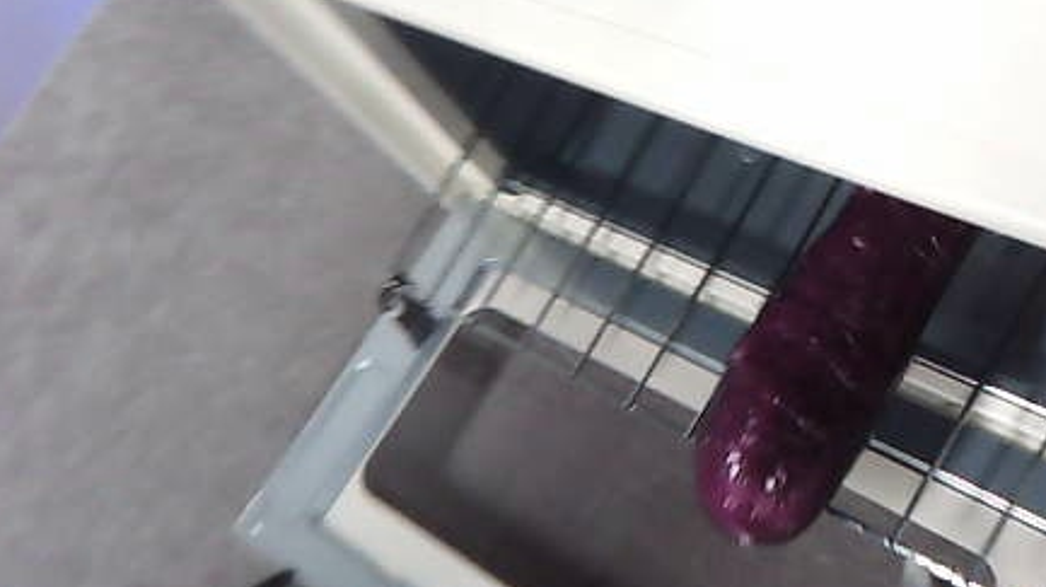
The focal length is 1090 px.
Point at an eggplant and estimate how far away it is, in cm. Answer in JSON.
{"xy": [817, 365], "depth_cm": 28.2}
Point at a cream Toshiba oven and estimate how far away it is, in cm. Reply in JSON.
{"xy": [646, 39], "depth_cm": 22.3}
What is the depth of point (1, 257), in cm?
59.4
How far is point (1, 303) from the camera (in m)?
0.58
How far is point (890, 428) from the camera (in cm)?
34.9
